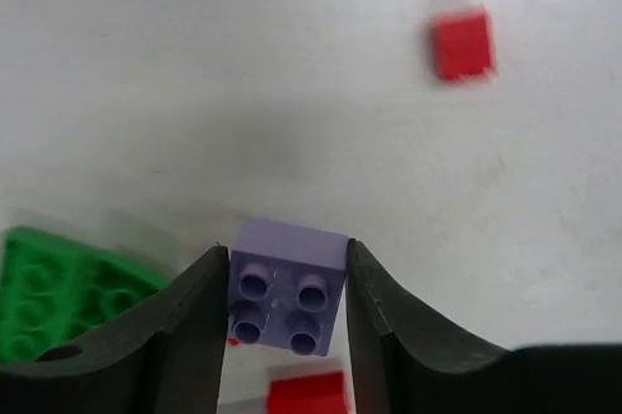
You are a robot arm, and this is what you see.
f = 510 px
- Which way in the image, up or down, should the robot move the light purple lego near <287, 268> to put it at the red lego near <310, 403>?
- down
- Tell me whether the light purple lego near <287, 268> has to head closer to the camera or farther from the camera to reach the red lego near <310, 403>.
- farther
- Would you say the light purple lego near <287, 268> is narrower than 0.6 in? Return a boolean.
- false
